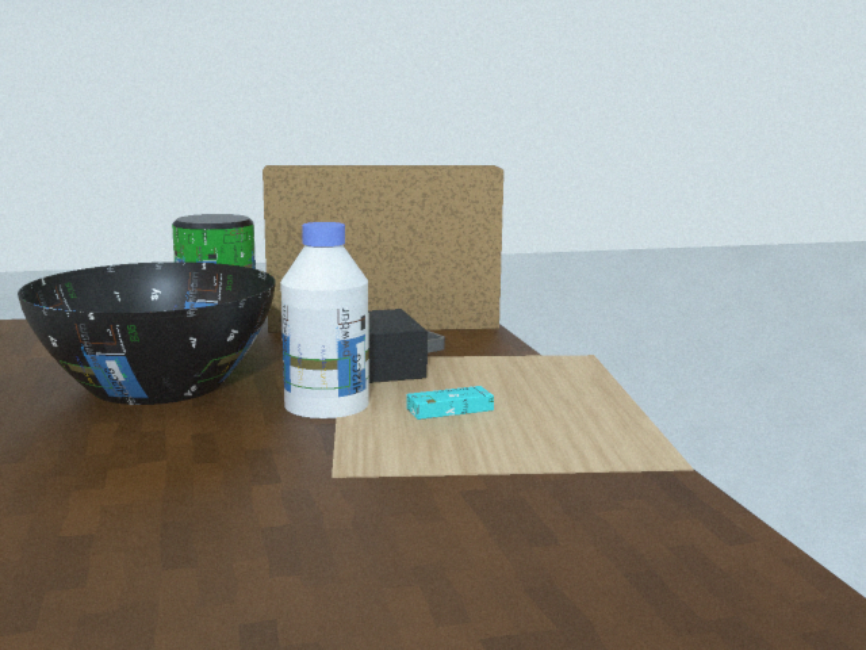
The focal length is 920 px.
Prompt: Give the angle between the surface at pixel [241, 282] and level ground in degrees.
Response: 75

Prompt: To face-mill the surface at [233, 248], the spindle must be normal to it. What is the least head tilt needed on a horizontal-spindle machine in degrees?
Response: 0

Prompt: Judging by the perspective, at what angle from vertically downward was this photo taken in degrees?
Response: 76

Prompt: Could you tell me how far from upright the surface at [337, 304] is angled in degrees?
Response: 0

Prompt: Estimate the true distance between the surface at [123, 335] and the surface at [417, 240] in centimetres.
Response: 33.0

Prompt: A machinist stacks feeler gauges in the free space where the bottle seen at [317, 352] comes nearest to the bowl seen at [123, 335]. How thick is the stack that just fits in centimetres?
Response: 2.0

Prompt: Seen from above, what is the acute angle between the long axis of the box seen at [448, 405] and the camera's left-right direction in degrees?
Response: 21

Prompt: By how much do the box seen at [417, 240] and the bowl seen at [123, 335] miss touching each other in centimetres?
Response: 7.6

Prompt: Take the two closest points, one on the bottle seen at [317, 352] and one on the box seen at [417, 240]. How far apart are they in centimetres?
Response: 18.1

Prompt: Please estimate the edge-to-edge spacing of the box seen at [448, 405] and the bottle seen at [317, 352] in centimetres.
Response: 2.9

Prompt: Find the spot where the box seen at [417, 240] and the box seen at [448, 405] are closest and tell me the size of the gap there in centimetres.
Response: 21.5

